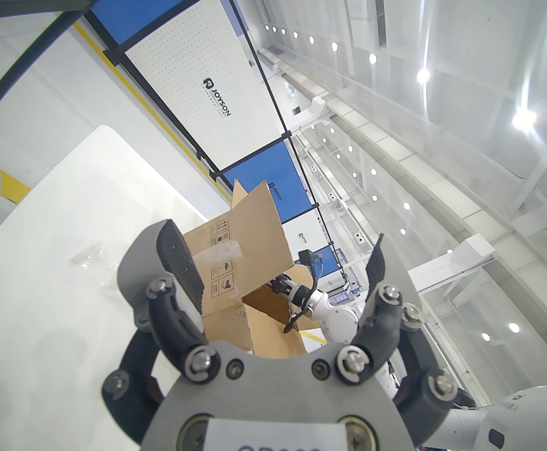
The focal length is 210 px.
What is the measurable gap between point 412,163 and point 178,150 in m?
5.835

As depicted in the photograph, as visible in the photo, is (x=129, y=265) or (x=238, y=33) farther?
(x=238, y=33)

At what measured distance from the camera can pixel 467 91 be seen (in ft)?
12.088

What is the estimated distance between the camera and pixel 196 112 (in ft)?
7.157

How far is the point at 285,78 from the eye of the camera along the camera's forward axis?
797.4cm

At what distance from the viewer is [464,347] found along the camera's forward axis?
524.9cm

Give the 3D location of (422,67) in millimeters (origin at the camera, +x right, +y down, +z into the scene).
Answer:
(3175, -3493, 4195)

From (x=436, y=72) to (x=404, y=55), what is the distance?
890mm

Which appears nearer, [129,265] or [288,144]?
[129,265]

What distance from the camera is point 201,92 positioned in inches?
81.00

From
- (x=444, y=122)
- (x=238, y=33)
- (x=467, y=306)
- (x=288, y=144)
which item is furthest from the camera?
(x=467, y=306)

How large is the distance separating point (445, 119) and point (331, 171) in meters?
3.872

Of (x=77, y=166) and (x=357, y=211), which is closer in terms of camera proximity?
(x=77, y=166)

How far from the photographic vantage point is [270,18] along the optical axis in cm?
750.8

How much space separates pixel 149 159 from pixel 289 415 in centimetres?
199.8

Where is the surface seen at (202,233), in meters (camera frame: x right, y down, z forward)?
(-0.180, 0.020, 0.485)

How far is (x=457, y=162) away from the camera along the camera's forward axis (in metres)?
4.601

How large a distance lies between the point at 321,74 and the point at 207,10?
7.134m

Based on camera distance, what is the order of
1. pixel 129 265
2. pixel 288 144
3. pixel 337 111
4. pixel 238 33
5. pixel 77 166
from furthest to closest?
pixel 337 111
pixel 288 144
pixel 238 33
pixel 77 166
pixel 129 265

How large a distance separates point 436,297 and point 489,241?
258.6 cm

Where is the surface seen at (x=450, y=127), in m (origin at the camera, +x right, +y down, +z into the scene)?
(3.907, -2.246, 4.391)

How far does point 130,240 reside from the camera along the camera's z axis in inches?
15.21

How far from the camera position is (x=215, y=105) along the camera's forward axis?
7.121 feet
